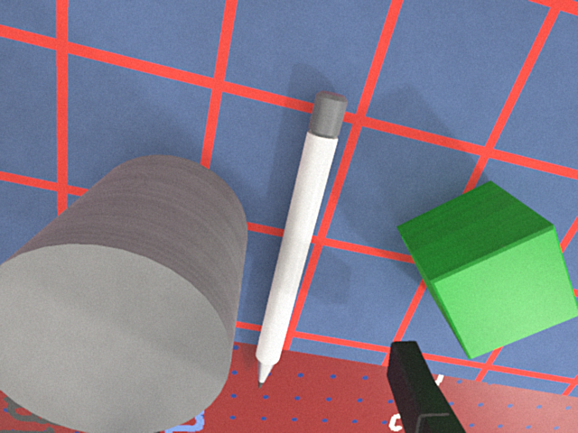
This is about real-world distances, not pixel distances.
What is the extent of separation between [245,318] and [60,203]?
7.0cm

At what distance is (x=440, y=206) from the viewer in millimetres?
120

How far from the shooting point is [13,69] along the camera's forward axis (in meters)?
0.100

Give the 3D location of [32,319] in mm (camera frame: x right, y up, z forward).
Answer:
(-47, -19, 71)

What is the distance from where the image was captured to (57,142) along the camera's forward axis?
0.109m

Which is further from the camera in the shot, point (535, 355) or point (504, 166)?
point (535, 355)

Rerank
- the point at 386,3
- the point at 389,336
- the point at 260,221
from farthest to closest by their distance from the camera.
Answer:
the point at 389,336 → the point at 260,221 → the point at 386,3

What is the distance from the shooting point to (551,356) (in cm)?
15.1

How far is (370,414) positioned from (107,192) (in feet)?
0.456

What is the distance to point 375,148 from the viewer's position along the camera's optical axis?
112 mm

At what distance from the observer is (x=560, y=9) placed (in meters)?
0.098

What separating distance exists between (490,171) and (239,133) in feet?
0.248

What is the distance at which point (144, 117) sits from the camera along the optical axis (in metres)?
0.107

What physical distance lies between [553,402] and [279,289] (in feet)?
0.436

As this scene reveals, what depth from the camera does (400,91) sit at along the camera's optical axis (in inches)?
4.16

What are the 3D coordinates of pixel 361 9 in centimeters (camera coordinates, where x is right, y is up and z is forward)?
(1.8, 5.2, 9.7)

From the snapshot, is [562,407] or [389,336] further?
[562,407]
